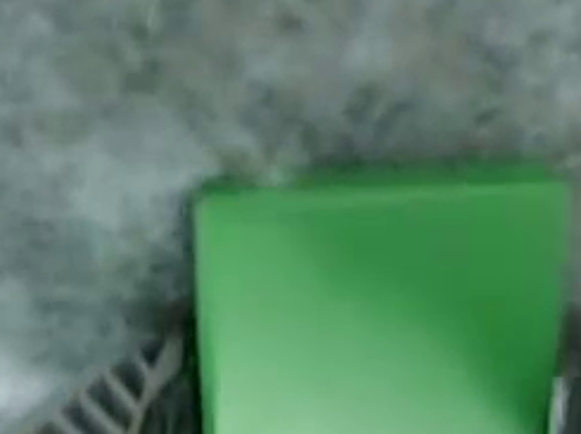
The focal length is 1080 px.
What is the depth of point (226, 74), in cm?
10.3
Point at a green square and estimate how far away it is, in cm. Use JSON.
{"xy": [375, 307], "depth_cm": 11.1}
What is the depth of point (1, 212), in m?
0.109
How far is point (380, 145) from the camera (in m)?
0.110
